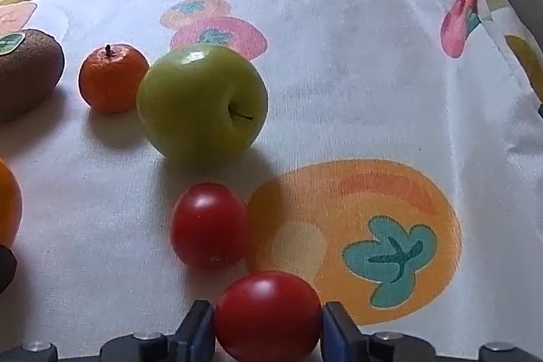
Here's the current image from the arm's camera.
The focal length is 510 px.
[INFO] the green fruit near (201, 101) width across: 5 centimeters
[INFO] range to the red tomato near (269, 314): 13 centimeters
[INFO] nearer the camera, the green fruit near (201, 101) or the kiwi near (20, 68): The green fruit
